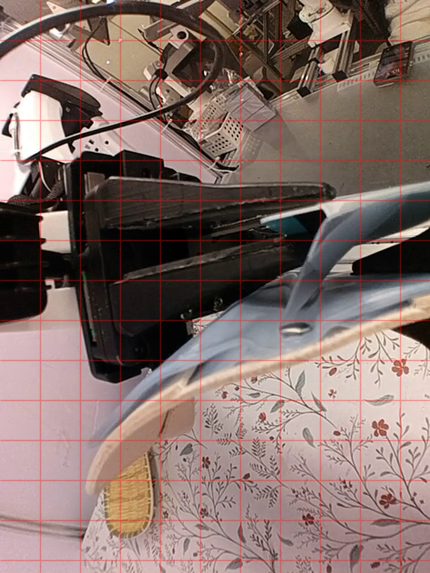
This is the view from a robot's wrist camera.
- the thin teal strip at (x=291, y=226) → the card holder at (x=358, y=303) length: 3.0 centimetres
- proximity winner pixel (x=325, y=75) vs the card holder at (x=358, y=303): the card holder at (x=358, y=303)
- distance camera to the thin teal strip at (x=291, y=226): 8.6 centimetres
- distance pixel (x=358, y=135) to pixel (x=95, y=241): 50.7 centimetres
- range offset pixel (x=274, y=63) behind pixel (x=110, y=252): 261.6 centimetres
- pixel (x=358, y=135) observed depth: 43.7 centimetres
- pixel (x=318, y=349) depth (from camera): 6.3 centimetres
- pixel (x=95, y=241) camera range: 10.9 centimetres
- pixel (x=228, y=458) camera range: 36.4 centimetres
